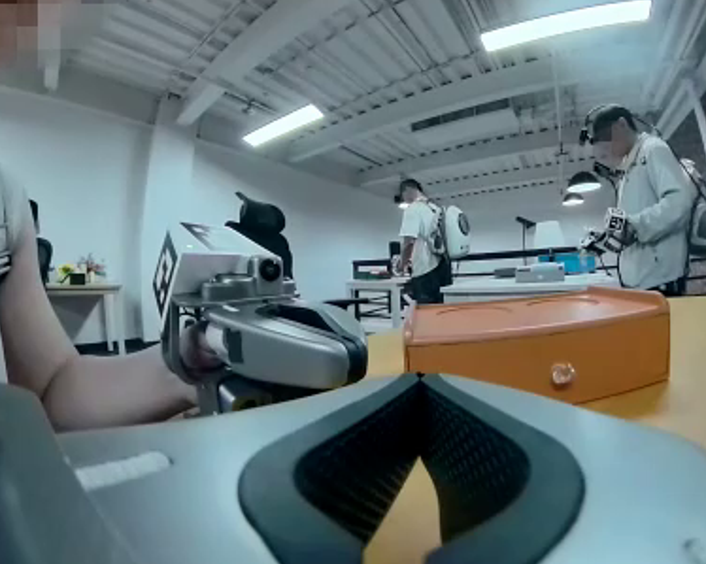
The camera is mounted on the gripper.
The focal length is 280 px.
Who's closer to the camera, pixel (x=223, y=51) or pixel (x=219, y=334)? Pixel (x=219, y=334).
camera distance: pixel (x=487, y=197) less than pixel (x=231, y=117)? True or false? False.
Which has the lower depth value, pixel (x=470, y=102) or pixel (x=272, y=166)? Pixel (x=470, y=102).
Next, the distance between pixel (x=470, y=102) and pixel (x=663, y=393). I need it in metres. 3.35 m.
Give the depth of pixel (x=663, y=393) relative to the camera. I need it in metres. 0.15 m.
